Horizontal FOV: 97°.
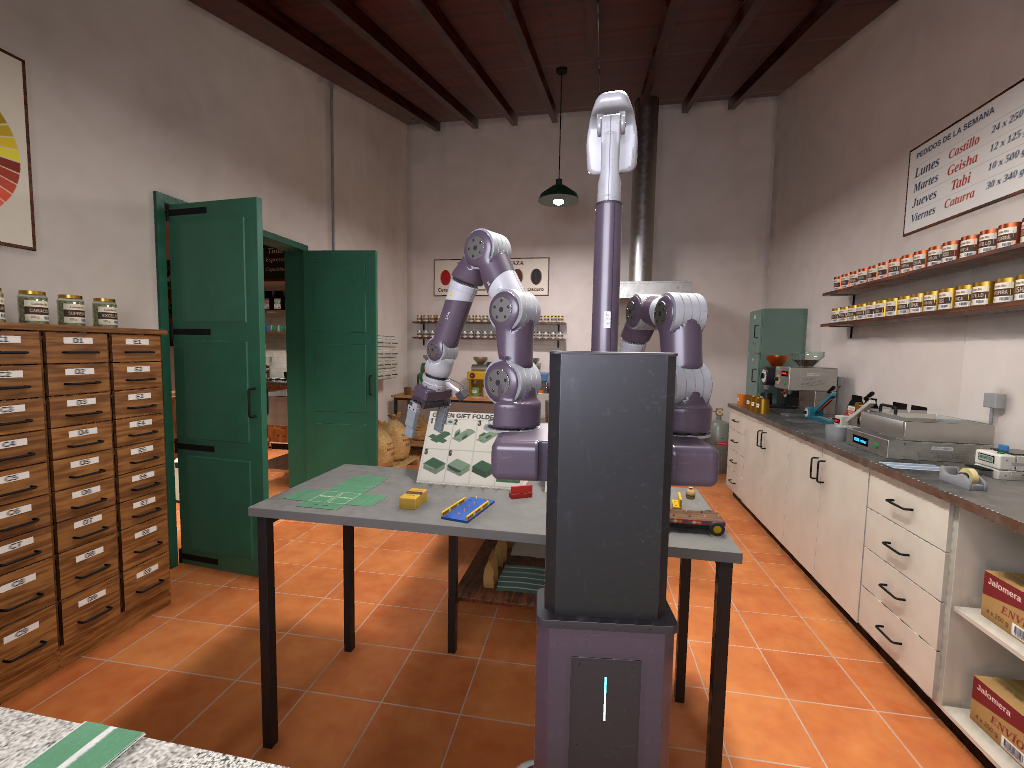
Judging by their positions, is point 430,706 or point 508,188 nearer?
point 430,706

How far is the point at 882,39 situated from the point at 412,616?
15.933 ft

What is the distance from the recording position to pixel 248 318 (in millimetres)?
2571

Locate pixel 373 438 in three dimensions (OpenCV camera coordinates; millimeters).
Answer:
(-1203, 473, 3953)

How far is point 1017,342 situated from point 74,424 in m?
4.197

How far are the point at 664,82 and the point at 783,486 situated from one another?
4.011 m

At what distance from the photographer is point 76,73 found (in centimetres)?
222.2

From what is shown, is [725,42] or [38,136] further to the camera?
[725,42]

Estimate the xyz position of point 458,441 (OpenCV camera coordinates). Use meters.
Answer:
(-0.214, 0.230, 1.822)

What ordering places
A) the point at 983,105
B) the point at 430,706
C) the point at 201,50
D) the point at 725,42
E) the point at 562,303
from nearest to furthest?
the point at 430,706, the point at 983,105, the point at 201,50, the point at 725,42, the point at 562,303

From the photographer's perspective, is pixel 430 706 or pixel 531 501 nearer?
pixel 531 501

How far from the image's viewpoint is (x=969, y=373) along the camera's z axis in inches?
92.96

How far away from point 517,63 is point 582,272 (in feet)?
7.729

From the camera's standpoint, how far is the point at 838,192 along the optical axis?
3.738 m

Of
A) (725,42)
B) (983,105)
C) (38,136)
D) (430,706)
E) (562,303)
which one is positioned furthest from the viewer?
(562,303)

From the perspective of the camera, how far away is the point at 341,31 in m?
3.265

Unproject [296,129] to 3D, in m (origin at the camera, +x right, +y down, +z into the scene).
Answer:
(-1.806, -2.133, 3.816)

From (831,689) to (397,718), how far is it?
5.764ft

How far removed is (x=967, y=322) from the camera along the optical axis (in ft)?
7.823

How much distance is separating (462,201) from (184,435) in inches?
170.10

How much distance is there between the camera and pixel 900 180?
2961mm

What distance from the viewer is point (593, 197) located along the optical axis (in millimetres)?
5573

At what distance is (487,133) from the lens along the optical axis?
5757 millimetres
